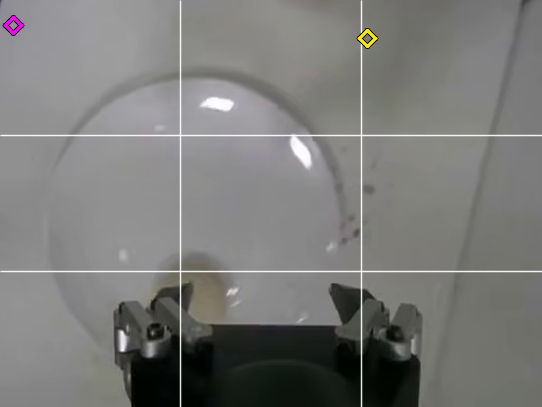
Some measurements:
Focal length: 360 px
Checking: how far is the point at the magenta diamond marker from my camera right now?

Close to 35.9 centimetres.

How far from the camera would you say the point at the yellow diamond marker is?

Approximately 45.2 centimetres.

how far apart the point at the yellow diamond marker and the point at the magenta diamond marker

approx 40.0 centimetres

